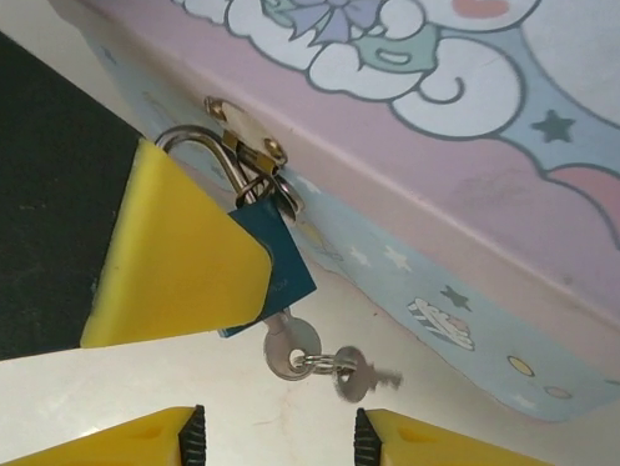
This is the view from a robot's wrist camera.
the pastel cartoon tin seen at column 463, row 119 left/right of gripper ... right
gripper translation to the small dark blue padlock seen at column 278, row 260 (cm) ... left 0.0, up 2.3 and forward 2.8
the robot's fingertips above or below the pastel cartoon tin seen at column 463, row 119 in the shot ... below
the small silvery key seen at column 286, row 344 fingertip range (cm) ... 2.6
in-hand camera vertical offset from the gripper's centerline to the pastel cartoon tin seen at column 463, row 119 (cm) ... up 5.6
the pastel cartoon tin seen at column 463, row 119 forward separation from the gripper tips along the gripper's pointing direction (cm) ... 1.5
